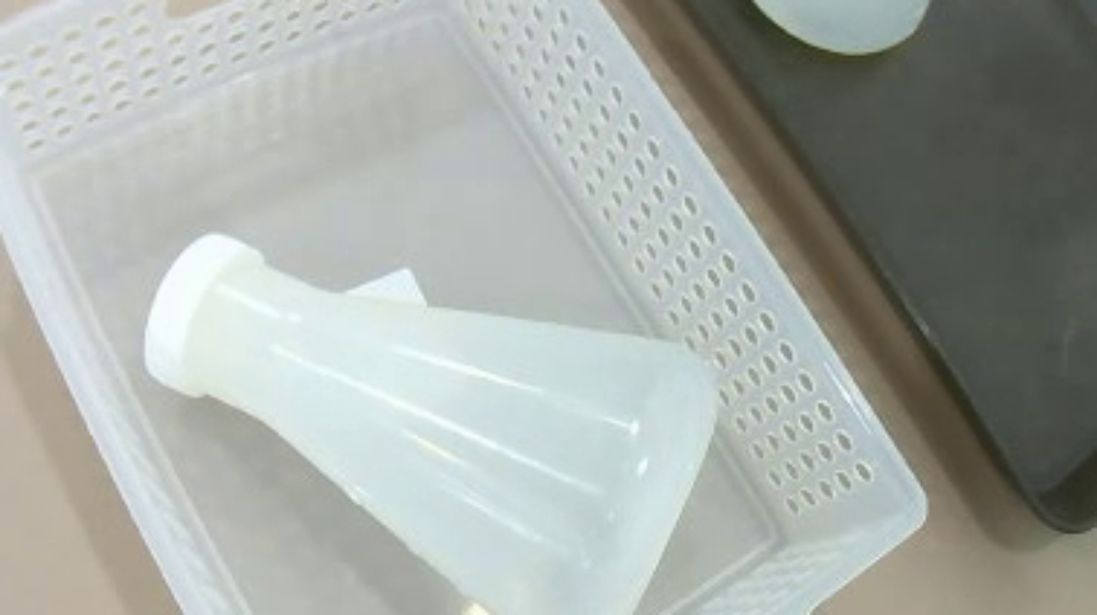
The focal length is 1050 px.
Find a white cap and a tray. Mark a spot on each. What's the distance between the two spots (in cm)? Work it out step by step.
White cap: at (213, 256), depth ≈ 30.9 cm
Tray: at (1052, 201), depth ≈ 48.5 cm
Gap across the image ≈ 34.9 cm
Depth gap = 48.5 - 30.9 = 17.6 cm
Straight-line distance = sqrt(gap across the image^2 + depth gap^2) = sqrt(34.9^2 + 17.6^2) = 39.1 cm
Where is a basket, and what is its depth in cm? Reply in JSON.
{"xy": [407, 91], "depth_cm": 40.0}
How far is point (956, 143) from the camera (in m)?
0.47
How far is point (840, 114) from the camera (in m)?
0.46
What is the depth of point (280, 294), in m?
0.31
